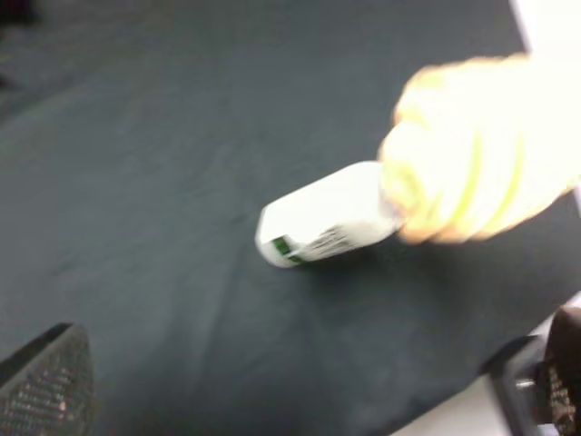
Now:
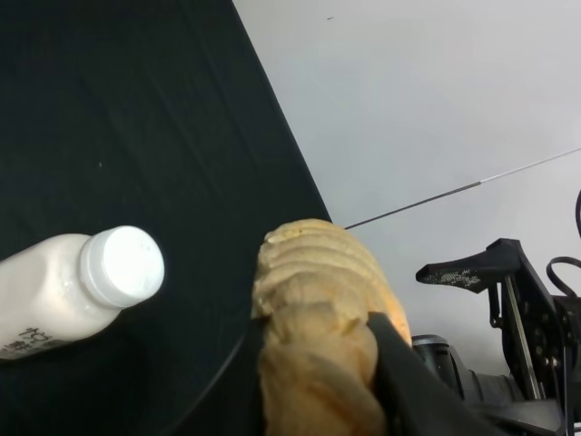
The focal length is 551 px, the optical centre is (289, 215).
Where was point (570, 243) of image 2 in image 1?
out of view
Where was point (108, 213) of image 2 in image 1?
hidden
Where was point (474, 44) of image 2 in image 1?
out of view
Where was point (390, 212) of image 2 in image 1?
out of view
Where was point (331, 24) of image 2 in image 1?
out of view
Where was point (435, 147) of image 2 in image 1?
out of view
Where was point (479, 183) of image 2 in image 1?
out of view
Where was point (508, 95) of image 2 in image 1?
out of view
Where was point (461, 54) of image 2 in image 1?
out of view
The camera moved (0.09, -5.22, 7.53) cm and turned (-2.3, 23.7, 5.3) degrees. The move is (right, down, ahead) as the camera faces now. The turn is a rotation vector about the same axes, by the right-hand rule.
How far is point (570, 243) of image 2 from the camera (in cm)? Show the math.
Match in image 1: out of view, so can't triangulate
Estimated depth ~ 70.9 cm
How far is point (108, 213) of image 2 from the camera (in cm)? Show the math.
Match in image 1: hidden, so can't triangulate
Estimated depth ~ 42.4 cm
